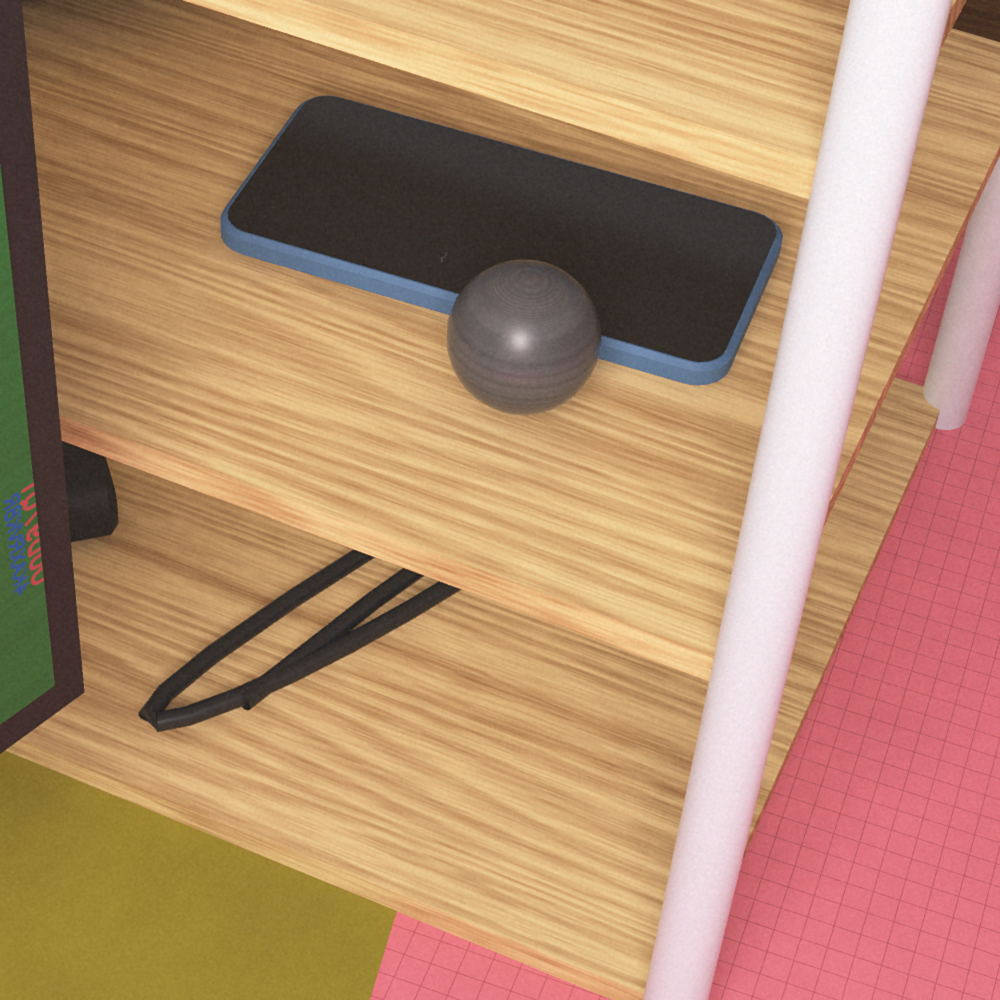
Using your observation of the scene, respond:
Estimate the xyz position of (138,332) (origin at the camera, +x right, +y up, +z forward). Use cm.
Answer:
(-9.6, 4.4, 62.4)

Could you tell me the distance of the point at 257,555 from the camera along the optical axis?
77.1 centimetres

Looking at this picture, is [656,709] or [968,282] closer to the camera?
[656,709]

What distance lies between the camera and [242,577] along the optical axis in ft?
2.505

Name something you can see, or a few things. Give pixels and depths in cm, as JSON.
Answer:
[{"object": "ball", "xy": [523, 337], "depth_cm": 58.3}]

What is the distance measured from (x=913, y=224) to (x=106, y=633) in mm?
280

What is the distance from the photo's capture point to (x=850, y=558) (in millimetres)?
788

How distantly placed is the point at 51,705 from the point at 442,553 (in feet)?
0.332

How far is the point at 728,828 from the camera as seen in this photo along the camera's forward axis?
588mm

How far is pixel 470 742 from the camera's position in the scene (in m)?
0.723

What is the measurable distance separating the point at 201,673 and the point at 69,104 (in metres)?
0.178

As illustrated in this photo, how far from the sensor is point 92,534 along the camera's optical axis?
30.03 inches

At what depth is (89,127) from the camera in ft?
2.242

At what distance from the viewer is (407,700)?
73.3 centimetres

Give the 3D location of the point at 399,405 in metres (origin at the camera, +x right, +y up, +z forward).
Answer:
(-0.026, 0.025, 0.611)

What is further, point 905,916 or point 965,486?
point 965,486

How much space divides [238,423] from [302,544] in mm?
176

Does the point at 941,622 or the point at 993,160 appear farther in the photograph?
the point at 941,622
